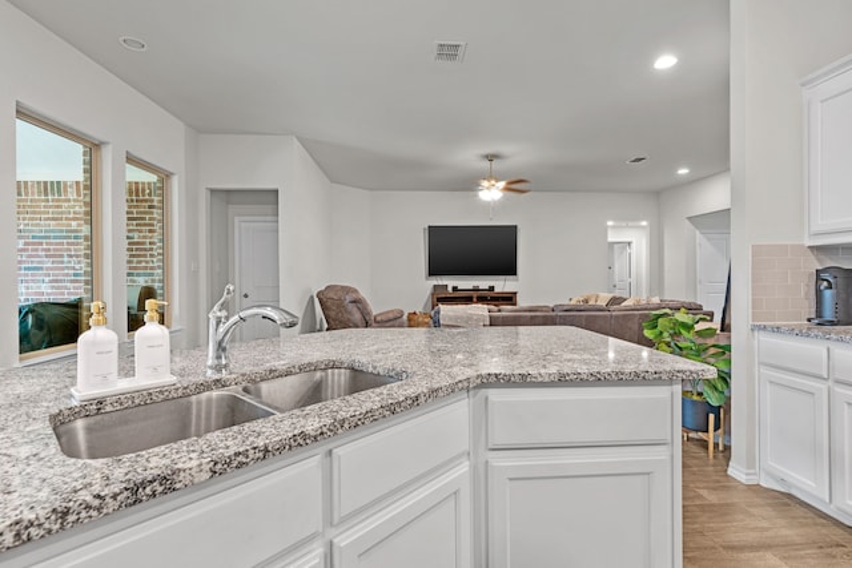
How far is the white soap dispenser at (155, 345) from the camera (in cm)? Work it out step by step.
Edge pixels: (150, 298), (153, 380)
Physical size: about 20.8 cm
Size in the image = sqrt((153 - 150)^2 + (380 - 298)^2) = 82 px
Focal length: about 470 px
Depth = focal length * physical size / size in the image = 470 * 20.8 / 82 = 119.2 cm
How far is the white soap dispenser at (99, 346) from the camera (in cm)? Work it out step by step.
Edge pixels: (100, 301), (95, 391)
Physical size: about 20.9 cm
Size in the image = sqrt((100 - 95)^2 + (391 - 301)^2) = 90 px
Depth = focal length * physical size / size in the image = 470 * 20.9 / 90 = 109.1 cm
